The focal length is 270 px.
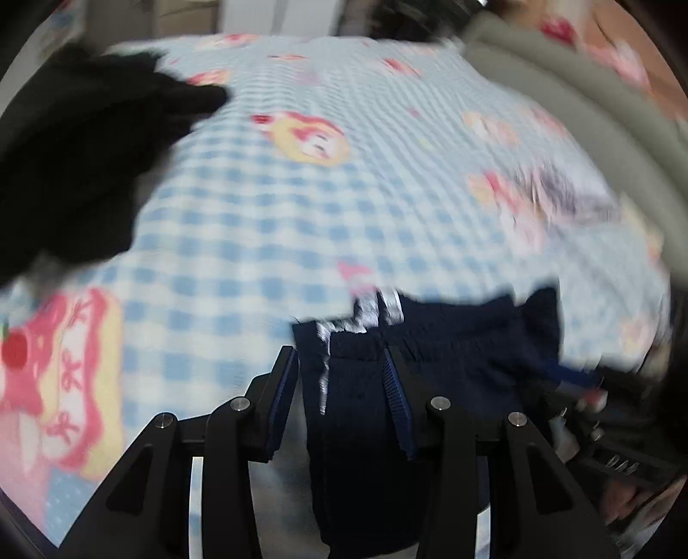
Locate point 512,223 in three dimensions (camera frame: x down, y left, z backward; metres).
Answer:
(-0.080, -0.229, -0.291)

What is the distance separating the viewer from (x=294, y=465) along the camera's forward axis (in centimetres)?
9.5

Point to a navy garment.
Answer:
(434,344)

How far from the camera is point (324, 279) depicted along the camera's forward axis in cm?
15.3

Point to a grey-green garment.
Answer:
(572,112)

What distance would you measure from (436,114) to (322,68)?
29.6 centimetres

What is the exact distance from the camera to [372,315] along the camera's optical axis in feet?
0.474

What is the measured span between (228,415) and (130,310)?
0.289 ft

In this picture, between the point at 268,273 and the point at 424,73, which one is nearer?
the point at 268,273

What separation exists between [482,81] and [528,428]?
1184mm

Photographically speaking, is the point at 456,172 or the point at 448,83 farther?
the point at 448,83

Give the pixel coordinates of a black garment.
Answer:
(82, 172)

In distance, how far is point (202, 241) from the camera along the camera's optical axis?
0.143 meters

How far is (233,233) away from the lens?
0.505 ft

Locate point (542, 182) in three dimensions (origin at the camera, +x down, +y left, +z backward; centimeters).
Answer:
(-19.9, -39.9, -37.8)

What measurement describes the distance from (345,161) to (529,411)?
0.265m

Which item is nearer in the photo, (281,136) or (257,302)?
(257,302)

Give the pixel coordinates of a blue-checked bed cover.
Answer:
(301, 207)

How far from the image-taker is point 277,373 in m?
0.091

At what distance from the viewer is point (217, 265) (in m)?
0.138

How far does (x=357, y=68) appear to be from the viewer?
0.532 m
